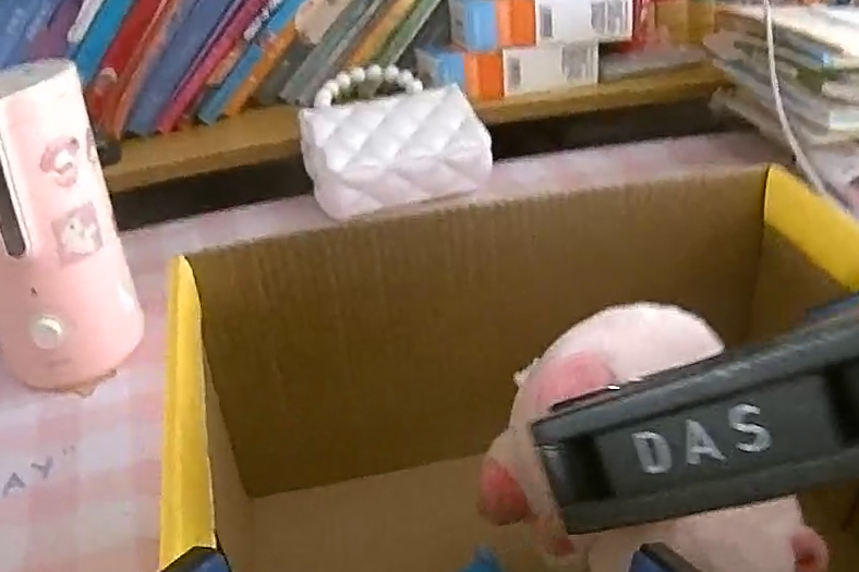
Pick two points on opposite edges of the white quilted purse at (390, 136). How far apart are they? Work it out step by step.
Physical size ≈ 12.4 cm
Edges: (303, 156), (477, 118)
Apparent size = √((477 - 303)² + (156 - 118)²) = 178 px
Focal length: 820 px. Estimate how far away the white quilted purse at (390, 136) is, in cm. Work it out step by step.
Depth = focal length · physical size / apparent size = 820 · 12.4 / 178 = 57.1 cm
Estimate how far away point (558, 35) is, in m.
0.614
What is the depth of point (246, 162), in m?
0.589
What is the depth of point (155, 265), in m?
0.518
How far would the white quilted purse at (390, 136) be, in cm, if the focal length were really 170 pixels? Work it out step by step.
Depth = focal length · physical size / apparent size = 170 · 12.4 / 178 = 11.8 cm
